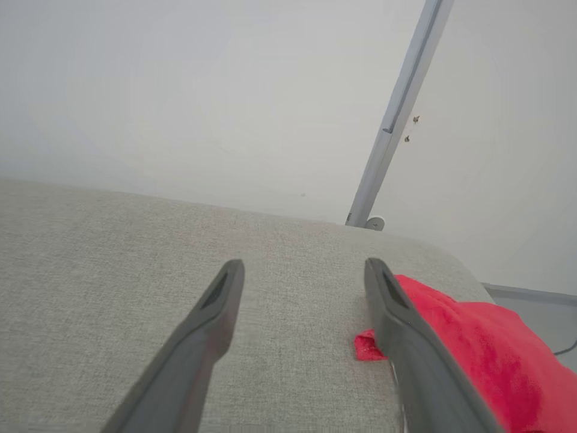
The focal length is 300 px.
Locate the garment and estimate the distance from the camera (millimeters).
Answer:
(484,343), 221 millimeters

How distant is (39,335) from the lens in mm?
204

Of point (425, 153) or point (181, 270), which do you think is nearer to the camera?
point (181, 270)

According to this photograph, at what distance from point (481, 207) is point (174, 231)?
0.665 metres

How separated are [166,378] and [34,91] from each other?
0.570 metres

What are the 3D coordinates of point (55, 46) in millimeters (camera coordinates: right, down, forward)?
(-331, -242, 413)

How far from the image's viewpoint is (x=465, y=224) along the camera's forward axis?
2.259 feet

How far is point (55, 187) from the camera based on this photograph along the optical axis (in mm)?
356

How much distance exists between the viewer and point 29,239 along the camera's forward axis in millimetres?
273

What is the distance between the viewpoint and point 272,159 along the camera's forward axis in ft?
1.794

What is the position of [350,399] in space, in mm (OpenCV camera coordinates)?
(45, 132, 212)

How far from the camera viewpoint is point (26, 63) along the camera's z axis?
42.2 centimetres

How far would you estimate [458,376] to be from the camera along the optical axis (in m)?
0.062

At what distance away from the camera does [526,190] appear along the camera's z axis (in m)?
0.655

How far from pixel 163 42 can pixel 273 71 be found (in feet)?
0.537

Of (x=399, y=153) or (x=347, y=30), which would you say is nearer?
(x=347, y=30)

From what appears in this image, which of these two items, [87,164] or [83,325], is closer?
[83,325]

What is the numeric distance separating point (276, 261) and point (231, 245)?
0.053 m
